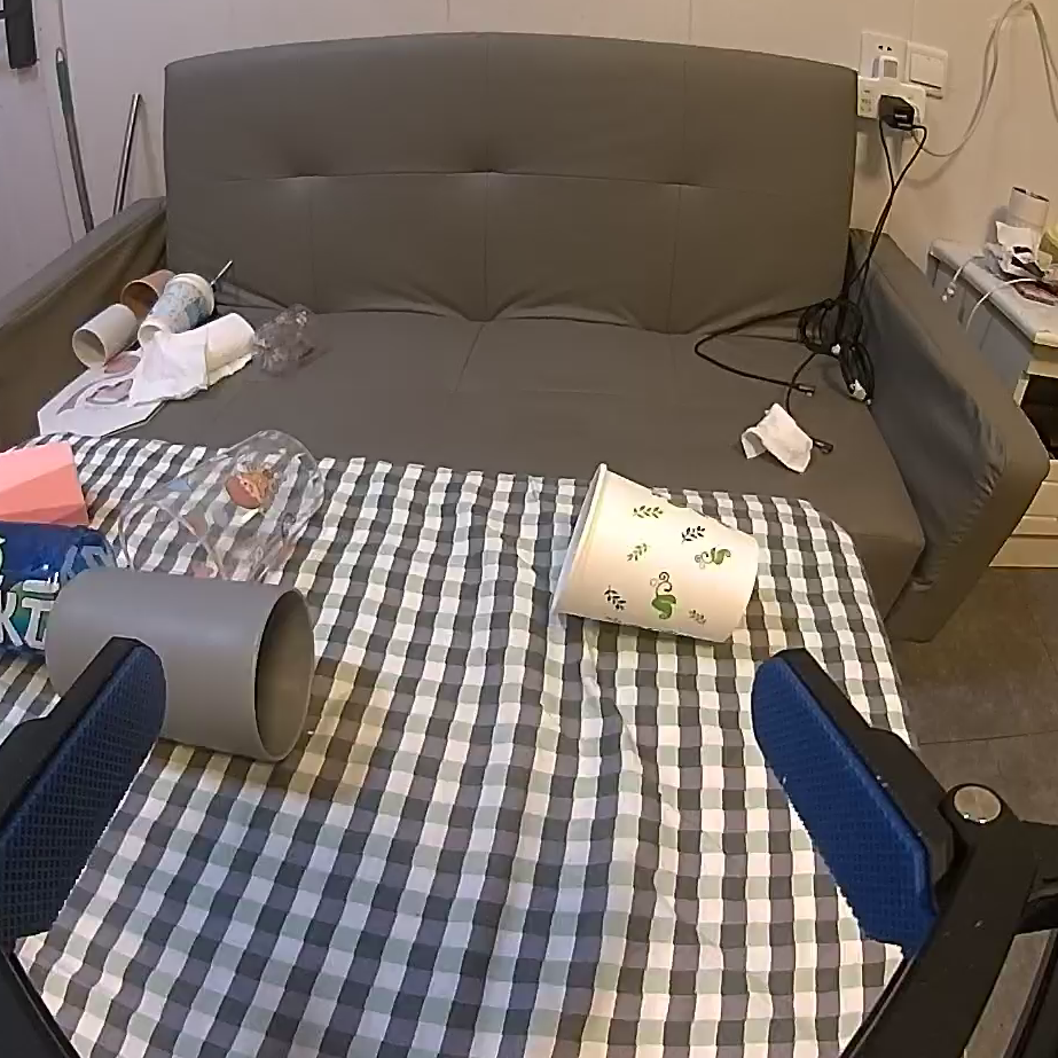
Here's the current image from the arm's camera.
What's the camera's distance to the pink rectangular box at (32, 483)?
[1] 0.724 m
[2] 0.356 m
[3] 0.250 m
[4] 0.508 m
[2]
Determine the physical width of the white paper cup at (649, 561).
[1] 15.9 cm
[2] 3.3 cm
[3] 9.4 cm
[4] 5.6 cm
[4]
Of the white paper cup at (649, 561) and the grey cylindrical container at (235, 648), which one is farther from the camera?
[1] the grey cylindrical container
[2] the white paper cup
[2]
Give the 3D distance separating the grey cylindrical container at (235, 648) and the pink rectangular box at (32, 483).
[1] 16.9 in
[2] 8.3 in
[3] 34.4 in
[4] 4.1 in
[2]
